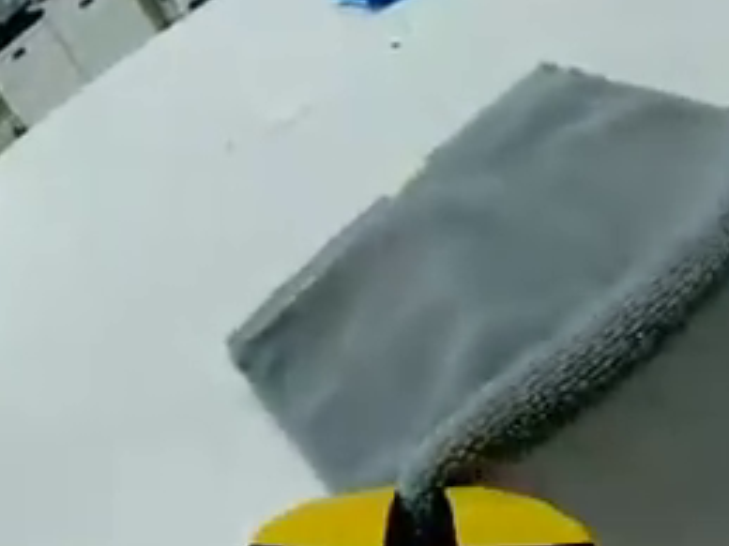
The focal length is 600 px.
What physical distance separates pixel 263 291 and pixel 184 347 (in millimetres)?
74

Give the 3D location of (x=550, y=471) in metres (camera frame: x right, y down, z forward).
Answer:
(0.085, 0.096, 0.262)

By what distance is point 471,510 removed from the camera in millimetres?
94

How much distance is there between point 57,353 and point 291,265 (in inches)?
10.05

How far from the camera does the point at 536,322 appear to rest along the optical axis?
0.31 meters

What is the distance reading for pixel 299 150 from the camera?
532mm

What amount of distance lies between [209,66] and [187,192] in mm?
295

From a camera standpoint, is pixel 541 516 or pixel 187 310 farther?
pixel 187 310

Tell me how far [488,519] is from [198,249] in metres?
0.44

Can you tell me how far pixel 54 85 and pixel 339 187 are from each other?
2557mm

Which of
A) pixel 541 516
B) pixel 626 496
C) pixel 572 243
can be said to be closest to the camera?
pixel 541 516

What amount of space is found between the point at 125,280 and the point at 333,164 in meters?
0.22

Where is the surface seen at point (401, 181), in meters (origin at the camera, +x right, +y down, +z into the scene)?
(0.027, -0.068, 0.442)

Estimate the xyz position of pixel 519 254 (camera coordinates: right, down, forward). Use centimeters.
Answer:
(9.1, -1.0, 34.6)

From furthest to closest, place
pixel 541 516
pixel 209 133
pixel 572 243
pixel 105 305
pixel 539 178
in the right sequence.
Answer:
pixel 209 133 → pixel 105 305 → pixel 539 178 → pixel 572 243 → pixel 541 516

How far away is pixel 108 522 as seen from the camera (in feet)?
1.16

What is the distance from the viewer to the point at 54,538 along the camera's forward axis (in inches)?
14.30

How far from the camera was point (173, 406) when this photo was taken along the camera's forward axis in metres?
0.40

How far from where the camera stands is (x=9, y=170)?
924 mm

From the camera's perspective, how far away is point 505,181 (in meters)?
0.39

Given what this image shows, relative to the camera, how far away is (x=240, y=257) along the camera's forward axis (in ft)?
1.53

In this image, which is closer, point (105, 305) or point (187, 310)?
point (187, 310)

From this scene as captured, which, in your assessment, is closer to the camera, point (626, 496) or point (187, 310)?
point (626, 496)
